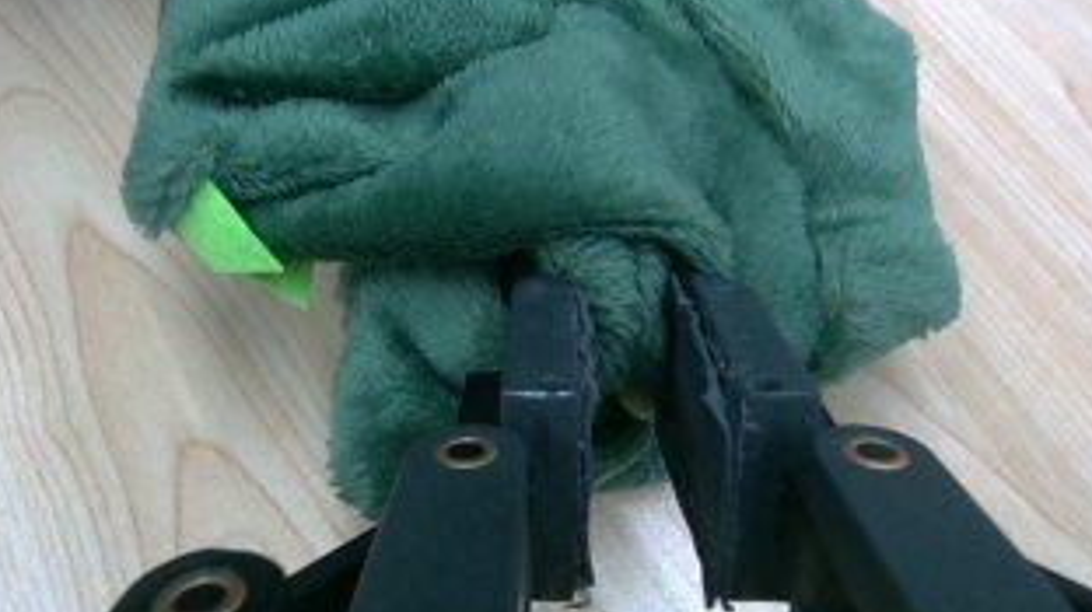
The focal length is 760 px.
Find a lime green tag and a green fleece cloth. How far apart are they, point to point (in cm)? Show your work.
Lime green tag: at (215, 232), depth ≈ 10.0 cm
Green fleece cloth: at (551, 64), depth ≈ 9.5 cm
Gap in the image plane ≈ 4.9 cm
Depth gap = 10.0 − 9.5 = 0.5 cm
Total distance = √(gap in the image plane² + depth gap²) = √(4.9² + 0.5²) = 4.9 cm
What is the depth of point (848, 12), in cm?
11.8
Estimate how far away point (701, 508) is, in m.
0.082
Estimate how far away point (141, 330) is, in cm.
14.8
